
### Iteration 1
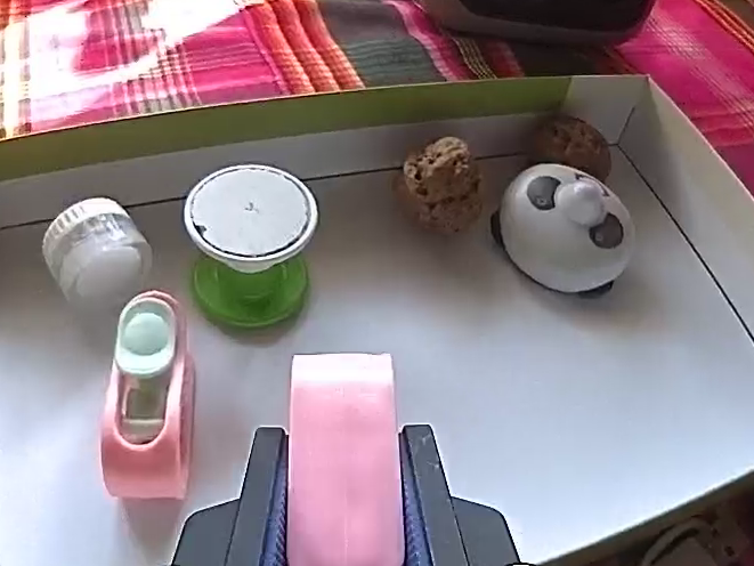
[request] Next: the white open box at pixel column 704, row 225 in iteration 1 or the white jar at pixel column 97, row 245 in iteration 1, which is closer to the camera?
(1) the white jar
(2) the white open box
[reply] 1

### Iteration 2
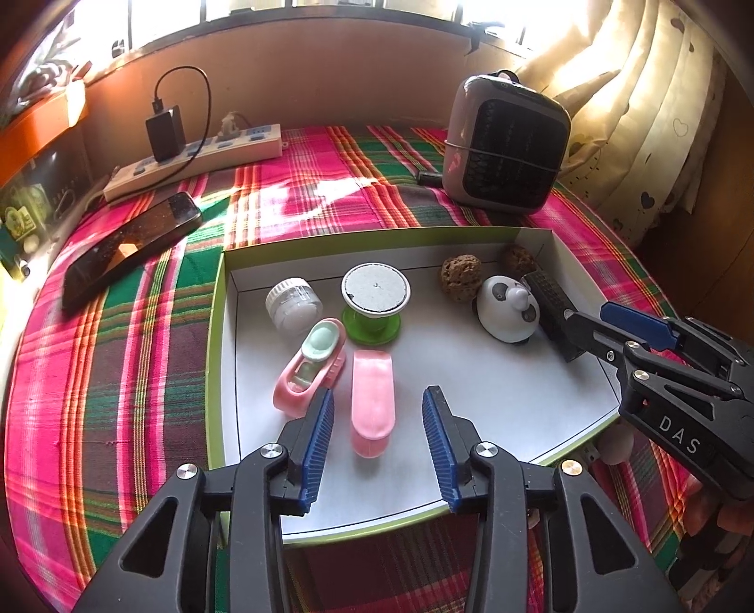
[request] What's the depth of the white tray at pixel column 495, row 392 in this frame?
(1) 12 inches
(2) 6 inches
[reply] 2
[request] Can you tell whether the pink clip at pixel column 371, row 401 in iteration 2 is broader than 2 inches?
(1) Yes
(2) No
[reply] 2
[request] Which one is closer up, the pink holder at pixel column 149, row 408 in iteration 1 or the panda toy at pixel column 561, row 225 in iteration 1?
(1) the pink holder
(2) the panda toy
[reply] 1
